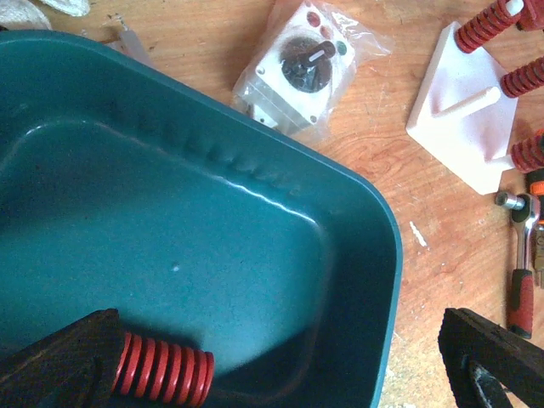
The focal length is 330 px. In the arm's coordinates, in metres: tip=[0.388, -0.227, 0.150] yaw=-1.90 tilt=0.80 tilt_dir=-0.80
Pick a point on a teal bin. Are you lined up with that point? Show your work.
Teal bin: pixel (154, 204)
Going straight down, the gripper lands at: (195, 307)
Error right in the image ≈ -0.030 m
Error up in the image ≈ 0.064 m
Image right, in the arm's axes = (cos(yaw), sin(yaw)) = (cos(-1.90), sin(-1.90)) = (-0.323, -0.946)
Image up, in the arm's axes = (-sin(yaw), cos(yaw)) = (0.946, -0.323)
Move = error right × image right + error up × image up = -0.030 × (-0.323, -0.946) + 0.064 × (0.946, -0.323) = (0.070, 0.008) m
Target = tip + move = (0.388, -0.227) + (0.070, 0.008) = (0.458, -0.219) m
Distance to move = √(0.070² + 0.008²) = 0.070 m
Lined up (within 0.02 m)? 0.070 ≥ 0.02, so no
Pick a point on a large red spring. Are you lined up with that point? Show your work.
Large red spring: pixel (528, 152)
Going straight down, the gripper lands at: (195, 307)
Error right in the image ≈ 0.276 m
Error up in the image ≈ 0.129 m
Image right, in the arm's axes = (cos(yaw), sin(yaw)) = (cos(-1.90), sin(-1.90)) = (-0.323, -0.946)
Image up, in the arm's axes = (-sin(yaw), cos(yaw)) = (0.946, -0.323)
Move = error right × image right + error up × image up = 0.276 × (-0.323, -0.946) + 0.129 × (0.946, -0.323) = (0.033, -0.303) m
Target = tip + move = (0.388, -0.227) + (0.033, -0.303) = (0.421, -0.530) m
Distance to move = √(0.033² + (-0.303)²) = 0.305 m
Lined up (within 0.02 m)? 0.305 ≥ 0.02, so no
